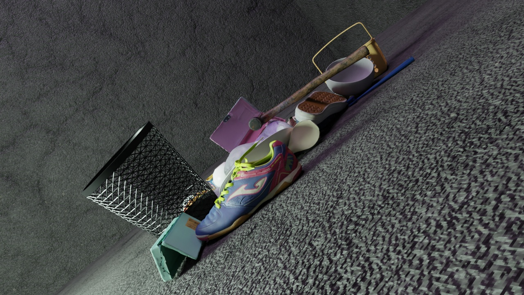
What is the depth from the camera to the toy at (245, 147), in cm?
98.1
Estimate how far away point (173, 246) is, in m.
0.689
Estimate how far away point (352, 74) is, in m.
1.014
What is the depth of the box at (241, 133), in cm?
115.8
